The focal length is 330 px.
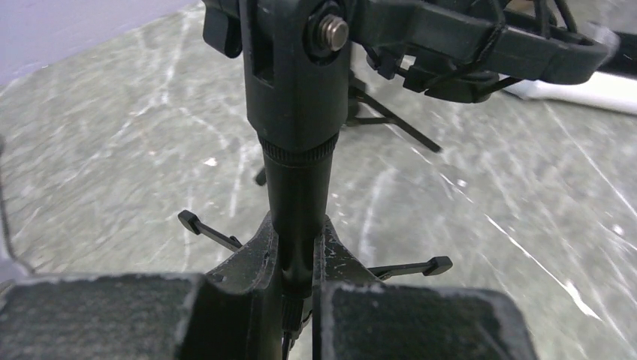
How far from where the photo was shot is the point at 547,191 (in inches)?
12.49

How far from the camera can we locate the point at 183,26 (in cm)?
45.5

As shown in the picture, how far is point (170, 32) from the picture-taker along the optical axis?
45.0 cm

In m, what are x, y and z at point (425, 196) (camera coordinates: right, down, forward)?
(0.106, 0.015, 0.318)

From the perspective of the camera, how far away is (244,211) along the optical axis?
0.32 meters

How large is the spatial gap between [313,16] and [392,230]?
0.26 meters

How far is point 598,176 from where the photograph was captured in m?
0.32

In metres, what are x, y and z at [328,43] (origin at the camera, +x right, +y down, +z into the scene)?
(0.002, -0.027, 0.063)

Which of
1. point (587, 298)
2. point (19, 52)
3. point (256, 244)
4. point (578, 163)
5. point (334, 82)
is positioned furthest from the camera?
point (19, 52)

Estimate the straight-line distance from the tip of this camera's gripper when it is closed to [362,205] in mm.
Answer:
173

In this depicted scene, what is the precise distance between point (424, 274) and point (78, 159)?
0.37 metres

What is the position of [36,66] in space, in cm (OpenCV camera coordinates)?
(-36.8, -15.1, 41.9)

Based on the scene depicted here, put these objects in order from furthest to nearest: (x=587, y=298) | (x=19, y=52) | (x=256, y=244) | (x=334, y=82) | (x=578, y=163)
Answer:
(x=19, y=52) > (x=578, y=163) > (x=587, y=298) > (x=256, y=244) > (x=334, y=82)

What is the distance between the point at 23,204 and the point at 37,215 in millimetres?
24

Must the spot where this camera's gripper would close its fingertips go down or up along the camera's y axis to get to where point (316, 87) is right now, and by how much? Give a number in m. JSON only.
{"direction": "up", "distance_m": 0.038}

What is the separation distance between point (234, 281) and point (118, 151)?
1.143 feet

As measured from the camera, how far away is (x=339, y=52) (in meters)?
0.07

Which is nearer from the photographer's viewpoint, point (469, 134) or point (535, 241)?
point (535, 241)

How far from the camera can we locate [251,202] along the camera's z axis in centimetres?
31.9

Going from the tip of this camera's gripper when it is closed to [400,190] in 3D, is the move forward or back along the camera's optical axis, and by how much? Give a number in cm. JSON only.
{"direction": "forward", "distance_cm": 17.3}

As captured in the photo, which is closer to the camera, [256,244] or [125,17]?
[256,244]

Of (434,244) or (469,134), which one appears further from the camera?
(469,134)

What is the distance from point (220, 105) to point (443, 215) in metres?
0.28

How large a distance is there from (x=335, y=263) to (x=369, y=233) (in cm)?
21.9

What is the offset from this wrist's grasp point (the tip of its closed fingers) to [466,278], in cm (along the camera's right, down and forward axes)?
(13.5, 6.6, 13.0)

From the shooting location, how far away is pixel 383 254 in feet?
0.96

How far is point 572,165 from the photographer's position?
0.33 metres
